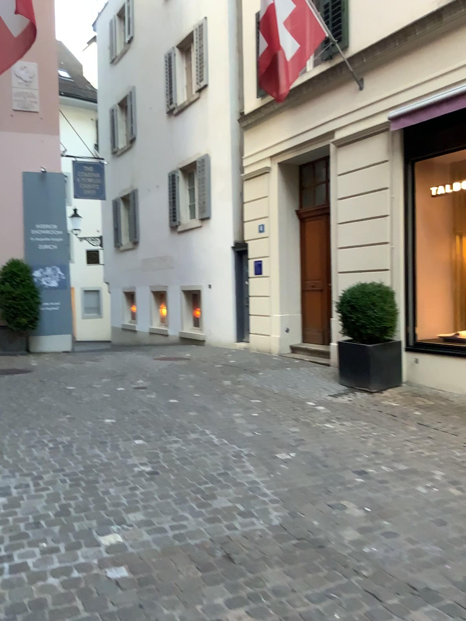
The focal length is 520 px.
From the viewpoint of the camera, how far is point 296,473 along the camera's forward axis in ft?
12.2

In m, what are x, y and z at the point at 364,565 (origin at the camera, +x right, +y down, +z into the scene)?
(0.64, 1.27, 2.50)

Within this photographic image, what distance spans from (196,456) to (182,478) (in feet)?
1.52

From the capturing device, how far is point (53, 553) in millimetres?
2471

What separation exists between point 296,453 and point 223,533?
150cm

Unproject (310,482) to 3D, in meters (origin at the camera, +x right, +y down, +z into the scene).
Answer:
(0.54, 1.23, 3.55)

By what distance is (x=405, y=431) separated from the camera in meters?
4.93

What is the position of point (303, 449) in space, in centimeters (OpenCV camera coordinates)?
(59, 120, 429)

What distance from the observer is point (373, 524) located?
9.69 ft

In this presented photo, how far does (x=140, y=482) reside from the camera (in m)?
3.39

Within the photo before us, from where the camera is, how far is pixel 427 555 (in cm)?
263

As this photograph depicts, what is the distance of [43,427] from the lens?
4.61 metres

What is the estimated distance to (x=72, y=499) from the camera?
10.1 ft

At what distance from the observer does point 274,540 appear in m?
2.70
